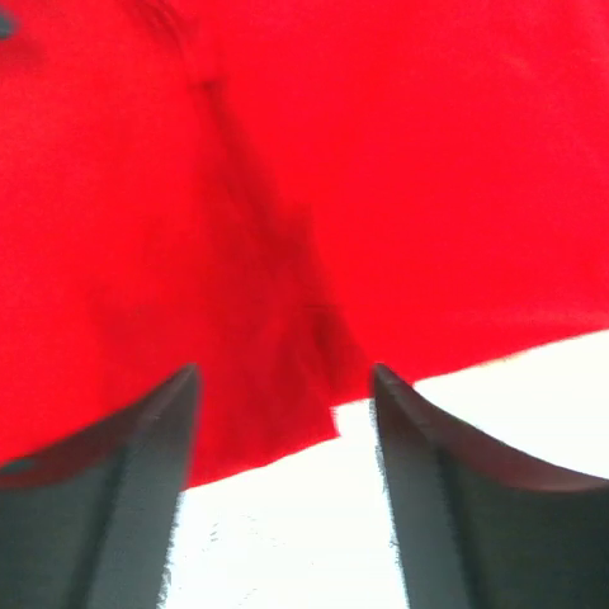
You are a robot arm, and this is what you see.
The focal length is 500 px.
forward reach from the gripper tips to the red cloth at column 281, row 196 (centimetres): 8
